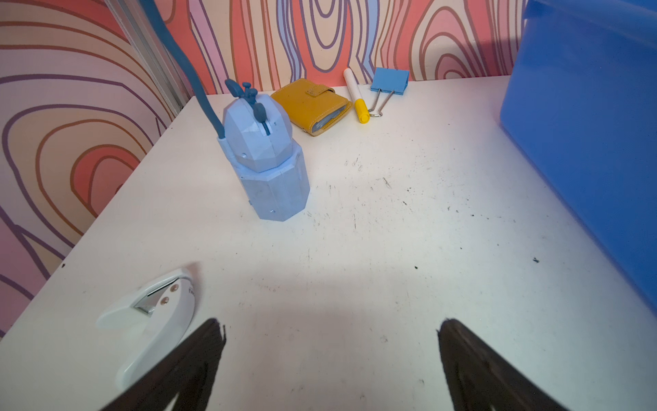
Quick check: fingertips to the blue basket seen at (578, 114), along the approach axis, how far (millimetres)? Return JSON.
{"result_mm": 126}
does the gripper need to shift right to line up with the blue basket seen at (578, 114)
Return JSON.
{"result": true}
